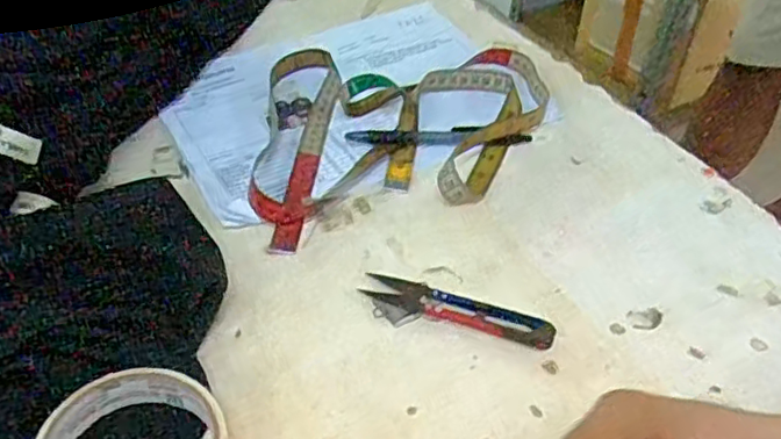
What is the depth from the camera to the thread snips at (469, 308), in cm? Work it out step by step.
Opposite edges: (359, 289), (555, 335)
Real span across the line of sight ≈ 12.2 cm
Span in pixels = √((555 - 359)² + (335 - 289)²) = 201 px
Focal length ≈ 690 px
Distance from the camera = focal length · real span / span in pixels = 690 · 12.2 / 201 = 41.9 cm
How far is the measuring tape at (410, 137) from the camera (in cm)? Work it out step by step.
Opposite edges: (267, 113), (545, 113)
Real span across the line of sight ≈ 21.5 cm
Span in pixels = 545 - 267 = 278 px
Distance from the camera = focal length · real span / span in pixels = 690 · 21.5 / 278 = 53.4 cm
